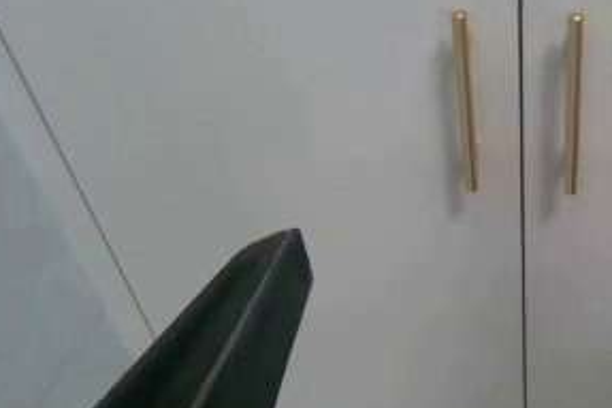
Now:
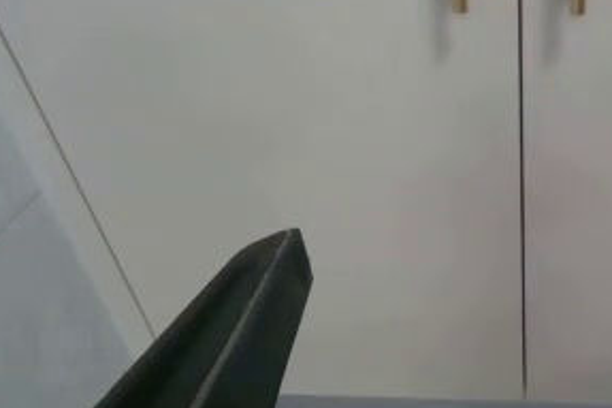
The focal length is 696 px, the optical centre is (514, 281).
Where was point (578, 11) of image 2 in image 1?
[572, 191]
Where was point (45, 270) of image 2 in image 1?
[108, 376]
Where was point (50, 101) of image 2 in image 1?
[118, 244]
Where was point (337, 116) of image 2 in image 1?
[365, 257]
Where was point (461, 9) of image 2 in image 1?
[473, 188]
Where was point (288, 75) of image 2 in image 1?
[324, 227]
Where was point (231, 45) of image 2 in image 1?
[275, 205]
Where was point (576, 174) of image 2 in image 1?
[570, 300]
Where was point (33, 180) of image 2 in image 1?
[98, 302]
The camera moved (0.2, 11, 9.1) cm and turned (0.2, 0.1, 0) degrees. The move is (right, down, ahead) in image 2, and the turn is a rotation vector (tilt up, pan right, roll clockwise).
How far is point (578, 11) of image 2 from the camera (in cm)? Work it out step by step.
Match in image 1: (572, 191)
Lens distortion: small
Corrected for the turn = (572, 191) rotated by (-0.2, -0.1, 0) degrees = (571, 193)
Shift in y = 193 - 11 = 182 px
Pixels from centre = 193 - 281 = -88 px
Depth = (focal length · move down - pixels from centre · move ahead) / shift = (696 · 11 - (-88) · 9.1) / 182 = (7656 - (-800.8)) / 182 = 8456.8 / 182 = 46.5 cm
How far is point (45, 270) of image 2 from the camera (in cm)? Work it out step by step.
Match in image 1: (108, 376)
Lens distortion: small
Corrected for the turn = (108, 376) rotated by (-0.2, -0.1, 0) degrees = (106, 379)
Shift in y = 379 - 270 = 109 px
Pixels from centre = 379 - 281 = 98 px
Depth = (focal length · move down - pixels from centre · move ahead) / shift = (696 · 11 - 98 · 9.1) / 109 = (7656 - 891.8) / 109 = 6764.2 / 109 = 62.1 cm
